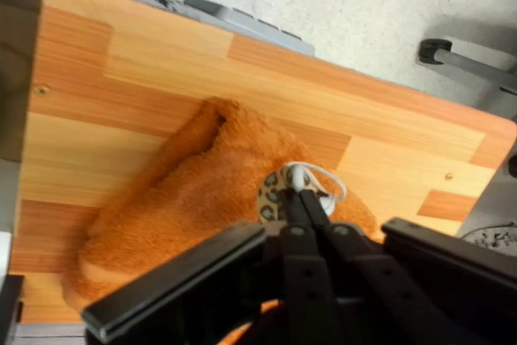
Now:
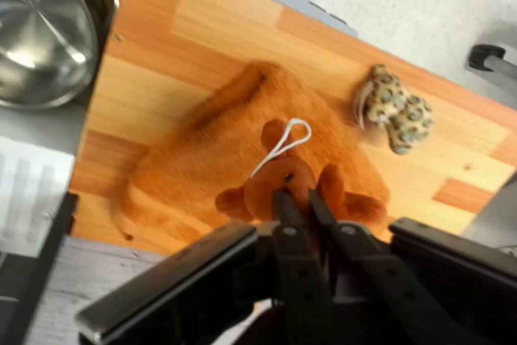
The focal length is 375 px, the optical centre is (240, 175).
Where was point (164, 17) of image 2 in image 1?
[95, 62]
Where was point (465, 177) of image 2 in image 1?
[448, 187]
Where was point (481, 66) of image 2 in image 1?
[431, 60]
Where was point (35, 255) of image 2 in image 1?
out of view
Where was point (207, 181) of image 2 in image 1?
[172, 242]
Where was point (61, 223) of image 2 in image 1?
[1, 318]
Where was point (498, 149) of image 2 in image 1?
[477, 154]
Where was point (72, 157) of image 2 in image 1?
[8, 235]
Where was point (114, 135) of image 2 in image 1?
[54, 202]
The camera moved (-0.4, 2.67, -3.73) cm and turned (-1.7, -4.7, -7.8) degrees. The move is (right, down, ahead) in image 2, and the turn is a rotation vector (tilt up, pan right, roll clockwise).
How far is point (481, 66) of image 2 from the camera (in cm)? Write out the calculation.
Match in image 1: (431, 60)
Lens distortion: small
Corrected for the turn = (431, 60) rotated by (1.7, 4.7, 7.8) degrees = (489, 73)
Parallax in x = 489 - 481 = 8 px, too small to triangulate
Depth by eye ~ 95.9 cm
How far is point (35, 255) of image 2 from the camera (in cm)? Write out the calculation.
Match in image 1: out of view, so can't triangulate
Depth by eye ~ 34.0 cm
